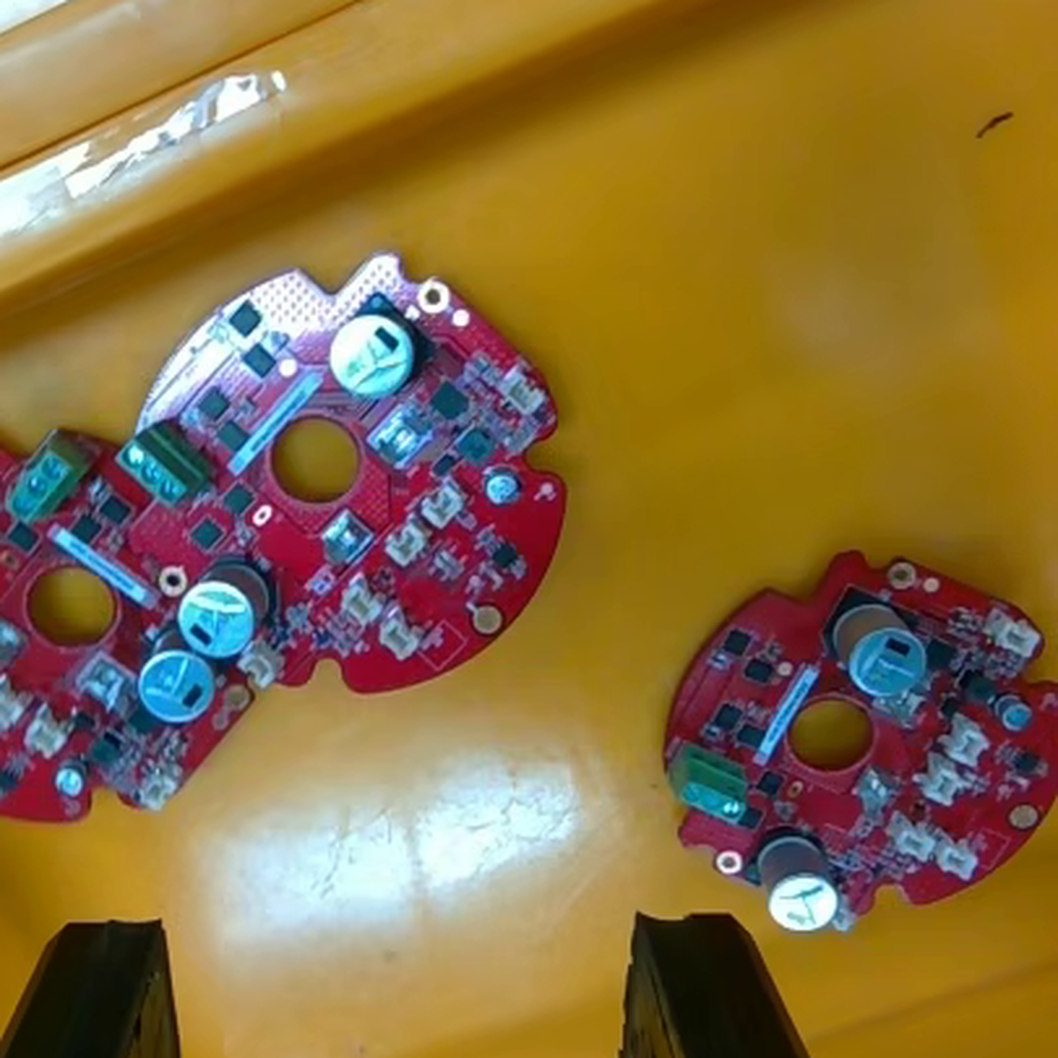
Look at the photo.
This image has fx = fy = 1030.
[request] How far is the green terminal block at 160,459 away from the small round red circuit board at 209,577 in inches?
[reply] 1.1 inches
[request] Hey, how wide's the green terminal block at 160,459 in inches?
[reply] 0.6 inches
